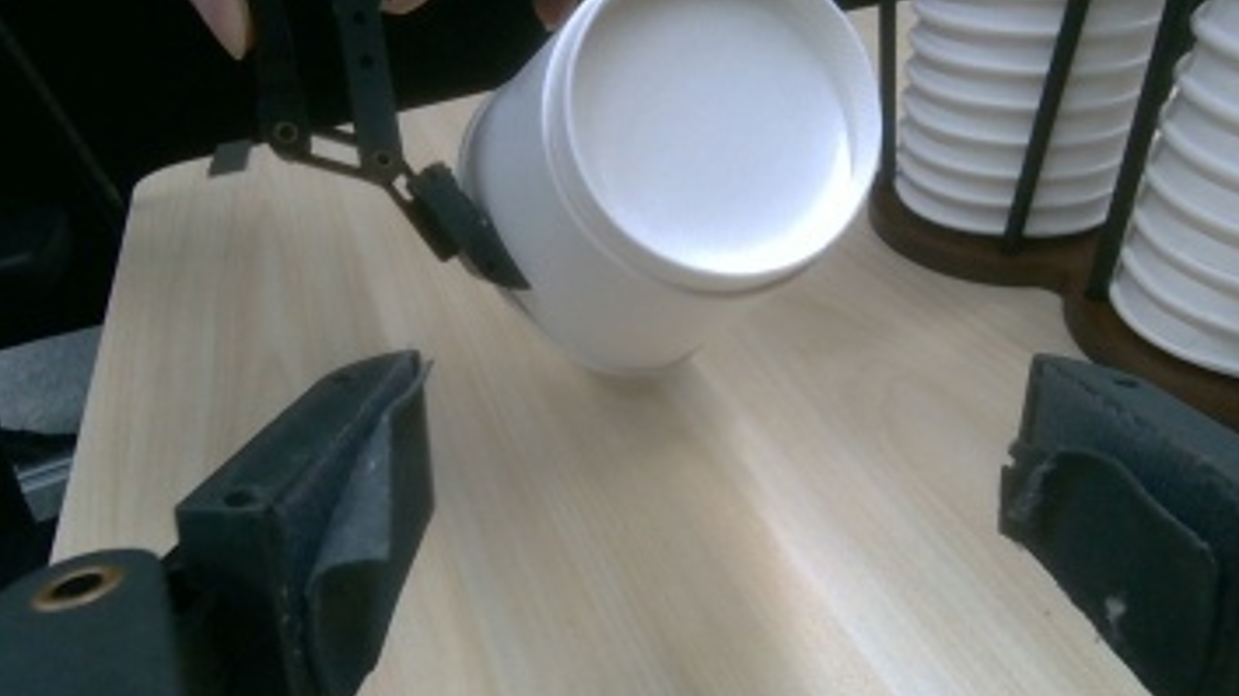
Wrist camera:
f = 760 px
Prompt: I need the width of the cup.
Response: About 2.2 inches.

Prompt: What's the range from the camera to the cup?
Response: About 5.2 inches.

